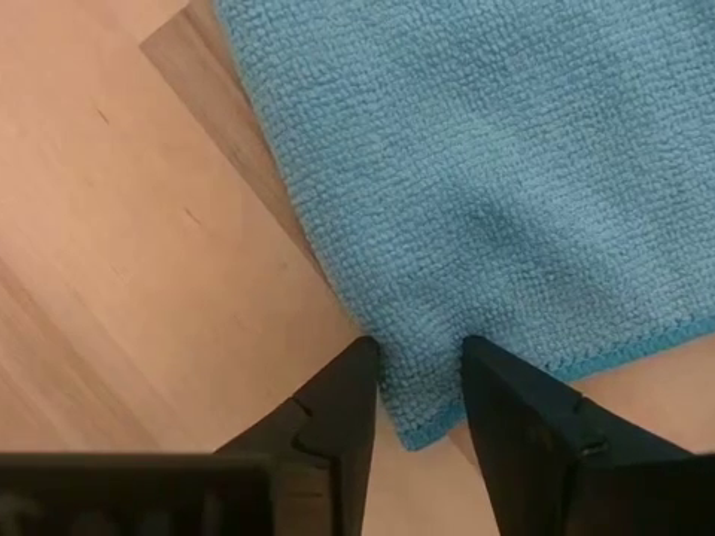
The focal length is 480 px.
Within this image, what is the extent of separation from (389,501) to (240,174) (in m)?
0.082

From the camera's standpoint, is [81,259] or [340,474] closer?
[340,474]

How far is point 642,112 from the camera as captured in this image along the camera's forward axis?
0.101 m

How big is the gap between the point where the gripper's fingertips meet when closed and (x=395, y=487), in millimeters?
33

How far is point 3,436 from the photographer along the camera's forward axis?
0.373ft

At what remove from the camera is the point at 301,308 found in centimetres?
10.9

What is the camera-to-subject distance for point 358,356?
9.2 centimetres

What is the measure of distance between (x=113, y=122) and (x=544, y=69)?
3.66 inches

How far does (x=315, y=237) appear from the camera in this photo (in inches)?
4.04

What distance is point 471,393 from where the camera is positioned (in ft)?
0.314

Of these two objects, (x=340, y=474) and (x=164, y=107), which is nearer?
(x=340, y=474)

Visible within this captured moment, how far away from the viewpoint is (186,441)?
0.113 m

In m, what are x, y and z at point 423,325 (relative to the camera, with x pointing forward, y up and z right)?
(0.104, -0.012, 0.014)

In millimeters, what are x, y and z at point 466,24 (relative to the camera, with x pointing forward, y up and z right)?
(99, 50, 23)

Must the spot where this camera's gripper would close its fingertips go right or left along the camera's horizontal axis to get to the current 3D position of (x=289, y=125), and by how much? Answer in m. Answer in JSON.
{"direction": "left", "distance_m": 0.028}

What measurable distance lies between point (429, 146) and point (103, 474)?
3.35 inches

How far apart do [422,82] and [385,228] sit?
1.25 inches

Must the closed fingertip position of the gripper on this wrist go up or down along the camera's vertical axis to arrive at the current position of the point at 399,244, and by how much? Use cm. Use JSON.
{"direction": "up", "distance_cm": 2.4}

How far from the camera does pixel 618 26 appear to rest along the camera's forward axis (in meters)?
0.099

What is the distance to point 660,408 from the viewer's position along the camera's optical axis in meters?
0.109

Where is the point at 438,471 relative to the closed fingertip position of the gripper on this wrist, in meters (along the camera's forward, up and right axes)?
(0.003, -0.028, 0.005)

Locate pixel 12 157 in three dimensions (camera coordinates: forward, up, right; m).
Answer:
(0.107, 0.024, -0.075)

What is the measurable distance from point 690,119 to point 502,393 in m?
0.075

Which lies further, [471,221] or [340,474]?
[471,221]

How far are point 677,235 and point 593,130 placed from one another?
3.0 cm
